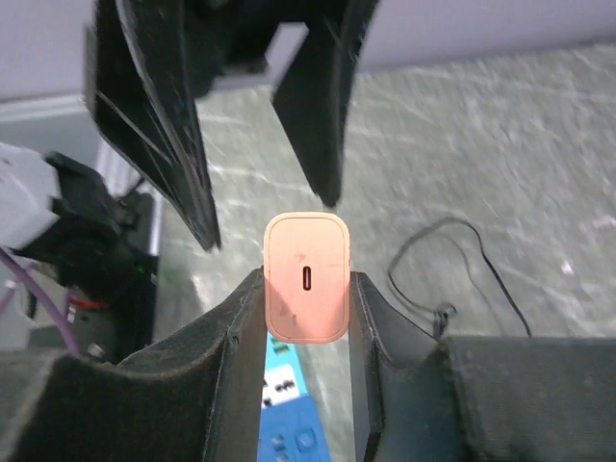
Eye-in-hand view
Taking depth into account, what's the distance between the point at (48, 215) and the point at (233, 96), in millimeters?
about 332 mm

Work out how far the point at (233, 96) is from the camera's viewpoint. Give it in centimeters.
about 58.6 cm

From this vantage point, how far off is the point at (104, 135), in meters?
about 0.191 m

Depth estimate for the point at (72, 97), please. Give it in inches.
about 24.0 in

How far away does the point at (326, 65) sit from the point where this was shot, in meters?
about 0.192 m

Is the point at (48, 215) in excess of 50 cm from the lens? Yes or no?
no

